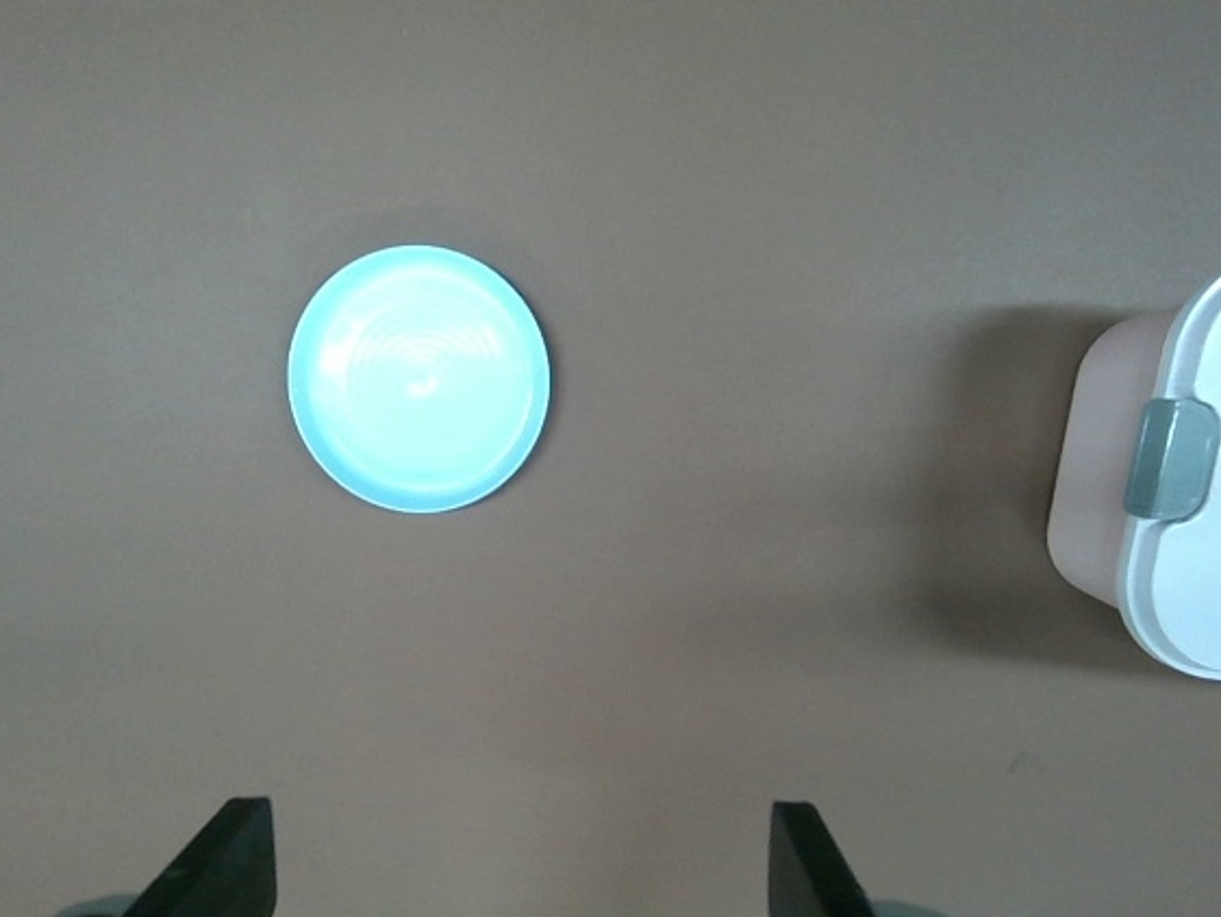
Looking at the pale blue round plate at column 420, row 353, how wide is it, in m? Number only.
0.184
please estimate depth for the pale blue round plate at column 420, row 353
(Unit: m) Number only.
0.597
